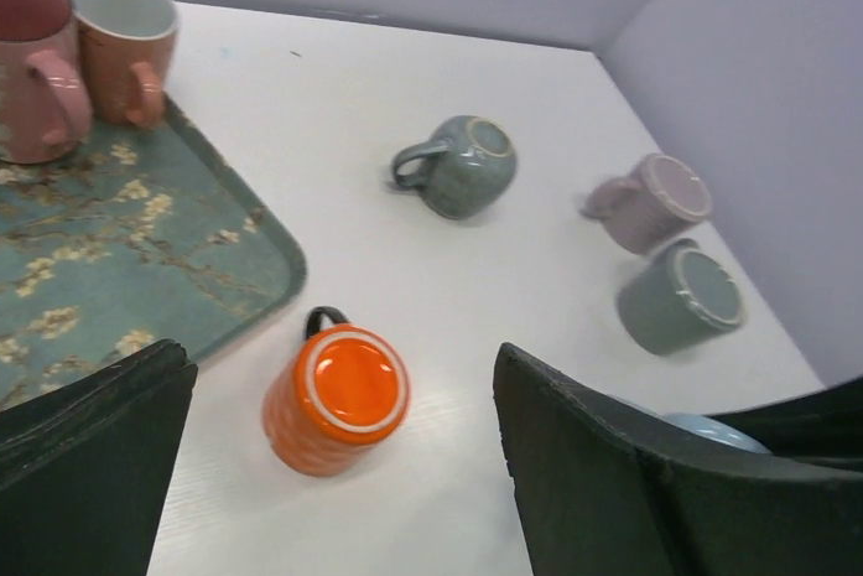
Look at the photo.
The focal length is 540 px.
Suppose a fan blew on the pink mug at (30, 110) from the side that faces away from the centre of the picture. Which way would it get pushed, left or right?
Right.
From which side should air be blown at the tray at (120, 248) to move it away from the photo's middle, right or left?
Right.
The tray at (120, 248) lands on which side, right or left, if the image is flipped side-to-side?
Right.
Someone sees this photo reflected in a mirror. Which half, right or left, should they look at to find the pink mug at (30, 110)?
Right.
